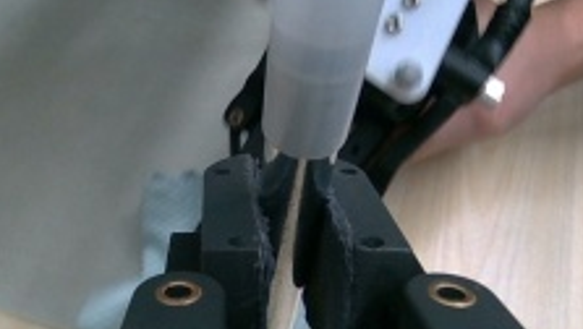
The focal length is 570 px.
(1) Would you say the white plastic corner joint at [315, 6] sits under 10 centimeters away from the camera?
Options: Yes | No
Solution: Yes
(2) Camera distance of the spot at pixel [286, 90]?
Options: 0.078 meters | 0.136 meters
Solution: 0.078 meters
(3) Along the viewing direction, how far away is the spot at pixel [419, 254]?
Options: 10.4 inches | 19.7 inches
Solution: 10.4 inches
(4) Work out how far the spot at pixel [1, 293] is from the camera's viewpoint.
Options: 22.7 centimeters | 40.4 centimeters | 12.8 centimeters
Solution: 22.7 centimeters
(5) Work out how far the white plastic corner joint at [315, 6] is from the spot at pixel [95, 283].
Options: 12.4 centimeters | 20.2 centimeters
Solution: 20.2 centimeters
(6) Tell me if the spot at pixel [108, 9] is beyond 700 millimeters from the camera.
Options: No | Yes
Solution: No
